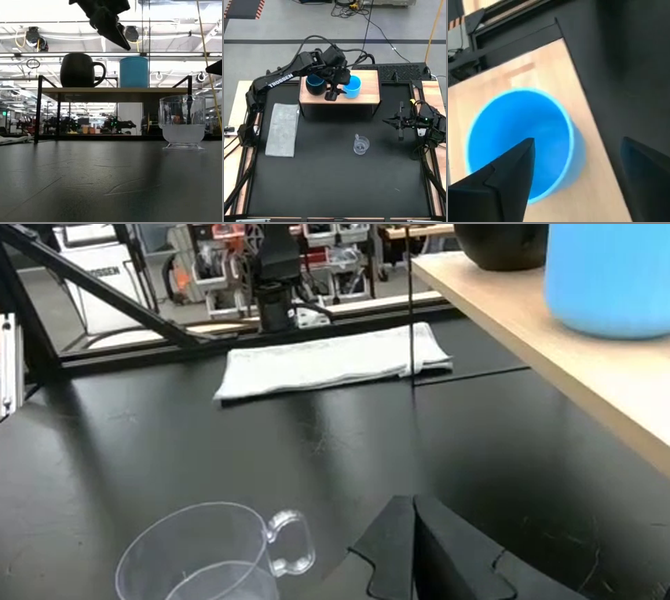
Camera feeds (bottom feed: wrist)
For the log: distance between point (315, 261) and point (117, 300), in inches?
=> 66.5in
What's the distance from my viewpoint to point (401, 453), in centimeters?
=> 41.9cm
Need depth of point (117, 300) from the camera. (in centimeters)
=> 68.4cm
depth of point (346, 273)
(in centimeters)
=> 232.6cm
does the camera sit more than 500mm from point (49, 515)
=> no
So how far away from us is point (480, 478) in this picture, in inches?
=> 14.6in
